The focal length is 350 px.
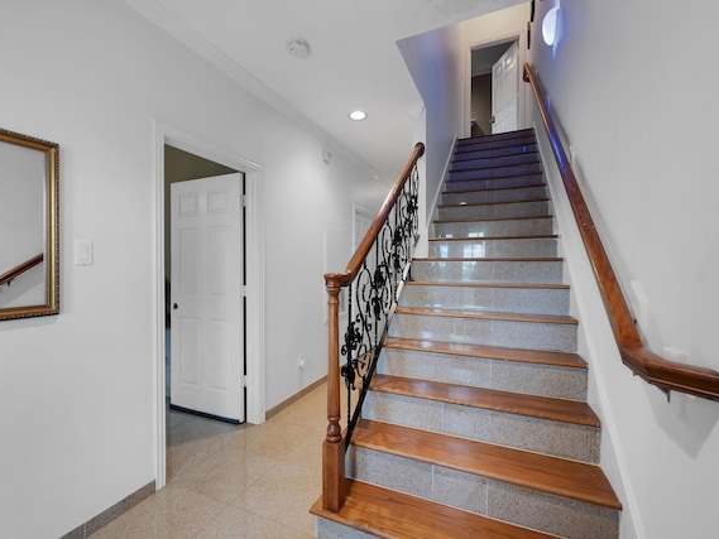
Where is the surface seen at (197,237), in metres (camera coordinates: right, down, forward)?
(-1.36, -0.27, 2.86)

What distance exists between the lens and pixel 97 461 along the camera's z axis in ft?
5.26

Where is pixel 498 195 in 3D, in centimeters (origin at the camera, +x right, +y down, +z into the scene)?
(138, -74, 350)

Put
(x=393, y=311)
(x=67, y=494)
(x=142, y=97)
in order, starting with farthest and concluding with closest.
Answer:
(x=393, y=311) → (x=142, y=97) → (x=67, y=494)

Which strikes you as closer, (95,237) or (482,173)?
(95,237)

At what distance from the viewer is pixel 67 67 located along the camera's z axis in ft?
4.85

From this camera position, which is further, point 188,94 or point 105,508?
point 188,94

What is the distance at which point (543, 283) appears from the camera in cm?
242

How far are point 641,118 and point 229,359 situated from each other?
2778 millimetres

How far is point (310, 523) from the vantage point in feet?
5.53

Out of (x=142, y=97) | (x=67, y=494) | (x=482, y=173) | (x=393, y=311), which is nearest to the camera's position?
(x=67, y=494)

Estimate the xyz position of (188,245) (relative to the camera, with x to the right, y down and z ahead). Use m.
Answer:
(-1.45, -0.21, 2.91)

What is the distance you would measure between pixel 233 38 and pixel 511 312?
7.94 ft

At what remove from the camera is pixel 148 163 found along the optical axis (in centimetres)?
182

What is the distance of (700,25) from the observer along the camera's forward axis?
885 millimetres

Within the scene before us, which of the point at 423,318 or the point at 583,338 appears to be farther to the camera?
the point at 423,318

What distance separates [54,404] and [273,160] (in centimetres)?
210

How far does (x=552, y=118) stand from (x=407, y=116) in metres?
1.17

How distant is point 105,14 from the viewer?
1618 millimetres

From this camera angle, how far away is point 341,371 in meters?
1.70

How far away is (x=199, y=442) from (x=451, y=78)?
185 inches

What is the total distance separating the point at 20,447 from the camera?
134 centimetres

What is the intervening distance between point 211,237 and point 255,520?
1984 mm
